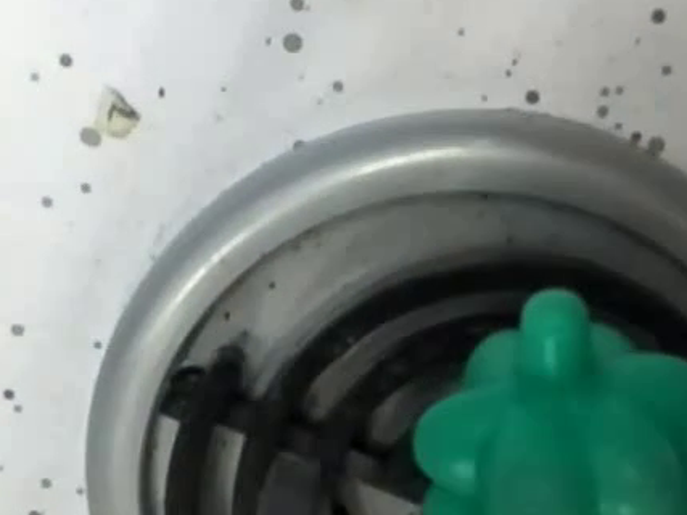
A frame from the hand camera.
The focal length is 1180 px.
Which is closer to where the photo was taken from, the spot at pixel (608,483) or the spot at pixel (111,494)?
the spot at pixel (608,483)
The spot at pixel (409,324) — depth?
20.0 cm
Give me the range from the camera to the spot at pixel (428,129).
19.6 cm
